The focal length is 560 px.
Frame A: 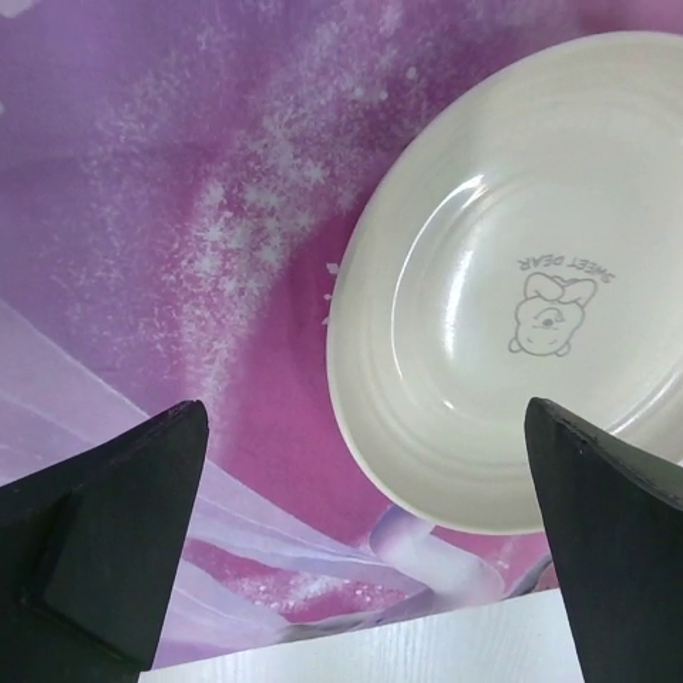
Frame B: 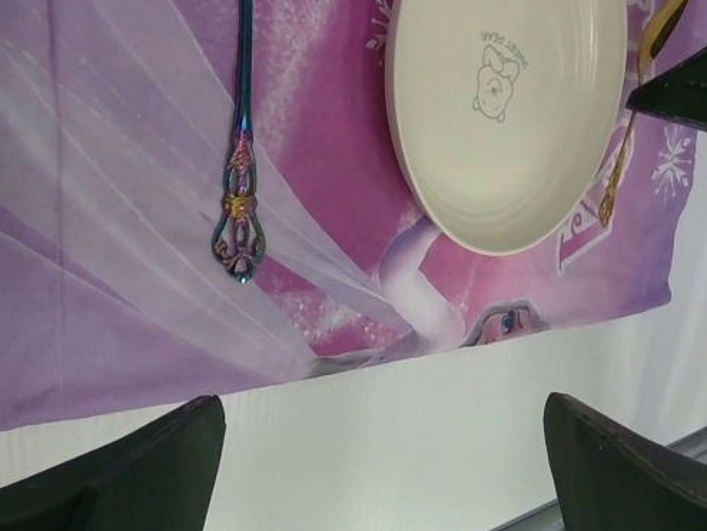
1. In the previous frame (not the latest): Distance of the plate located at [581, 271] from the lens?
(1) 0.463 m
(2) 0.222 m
2
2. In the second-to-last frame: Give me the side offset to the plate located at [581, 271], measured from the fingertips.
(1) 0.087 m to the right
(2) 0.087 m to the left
1
